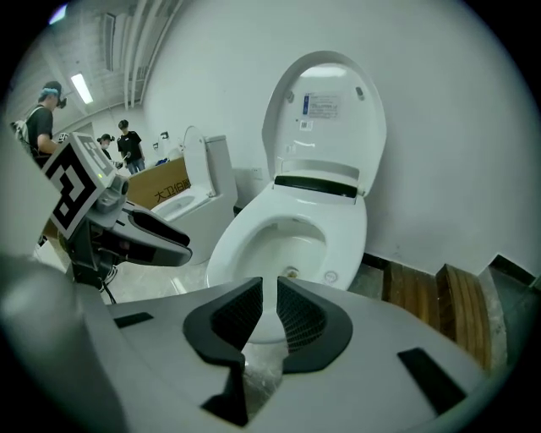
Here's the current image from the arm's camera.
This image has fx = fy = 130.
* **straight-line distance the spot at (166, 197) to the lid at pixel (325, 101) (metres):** 1.215
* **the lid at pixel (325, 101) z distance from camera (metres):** 0.352
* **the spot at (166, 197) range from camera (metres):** 0.884
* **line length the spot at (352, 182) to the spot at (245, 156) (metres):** 0.708
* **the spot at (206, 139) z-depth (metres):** 0.566
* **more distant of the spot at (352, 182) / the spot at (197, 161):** spot at (197, 161)
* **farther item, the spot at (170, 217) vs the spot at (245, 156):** spot at (245, 156)
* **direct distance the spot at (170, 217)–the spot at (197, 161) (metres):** 0.362
